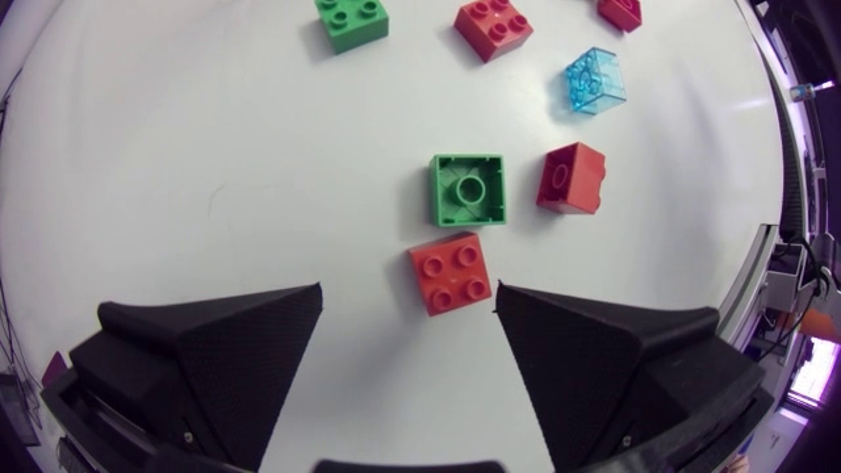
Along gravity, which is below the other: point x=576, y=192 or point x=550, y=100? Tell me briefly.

It's point x=550, y=100.

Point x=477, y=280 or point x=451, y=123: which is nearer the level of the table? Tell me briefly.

Point x=451, y=123 is lower.

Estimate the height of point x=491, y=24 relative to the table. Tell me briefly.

Its height is 0.8 inches.

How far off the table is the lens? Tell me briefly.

It's 5.9 inches up.

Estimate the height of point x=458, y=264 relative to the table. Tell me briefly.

It's 0.8 inches up.

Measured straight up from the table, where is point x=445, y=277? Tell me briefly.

Its height is 0.8 inches.

